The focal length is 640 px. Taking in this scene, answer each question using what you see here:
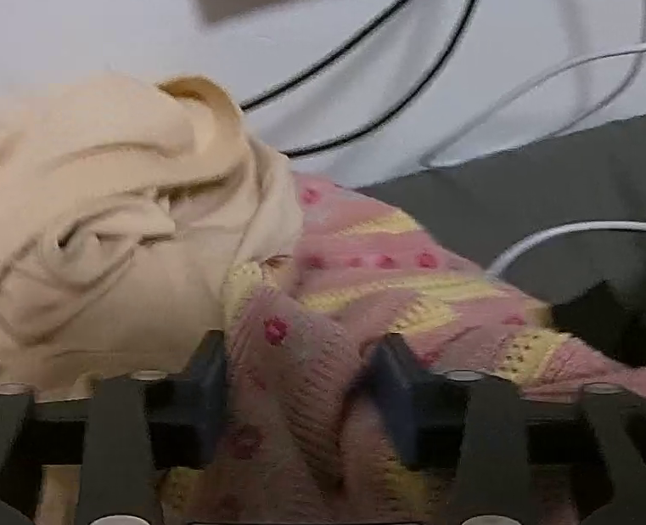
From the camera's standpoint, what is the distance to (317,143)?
1.003 feet

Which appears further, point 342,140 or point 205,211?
point 342,140

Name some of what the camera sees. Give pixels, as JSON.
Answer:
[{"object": "beige garment", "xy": [87, 220]}, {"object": "pink knit sweater", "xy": [350, 330]}]

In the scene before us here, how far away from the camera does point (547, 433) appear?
0.09 metres

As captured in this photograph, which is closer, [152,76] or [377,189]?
[152,76]

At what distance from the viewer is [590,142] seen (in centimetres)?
31.6

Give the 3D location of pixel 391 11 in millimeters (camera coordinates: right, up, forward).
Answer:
(30, 108, 259)

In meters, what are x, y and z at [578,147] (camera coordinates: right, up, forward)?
(0.136, 0.059, 0.315)

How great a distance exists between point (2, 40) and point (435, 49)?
0.20 metres

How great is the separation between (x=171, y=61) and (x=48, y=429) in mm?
206

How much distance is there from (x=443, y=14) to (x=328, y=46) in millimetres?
54

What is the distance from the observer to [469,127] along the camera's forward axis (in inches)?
12.41

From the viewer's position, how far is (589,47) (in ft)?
0.96

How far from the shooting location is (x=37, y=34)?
0.24 m

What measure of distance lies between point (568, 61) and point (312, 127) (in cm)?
13.6

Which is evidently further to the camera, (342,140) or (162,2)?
(342,140)

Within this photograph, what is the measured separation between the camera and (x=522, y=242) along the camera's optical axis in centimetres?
27.7

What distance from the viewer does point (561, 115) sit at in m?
0.32
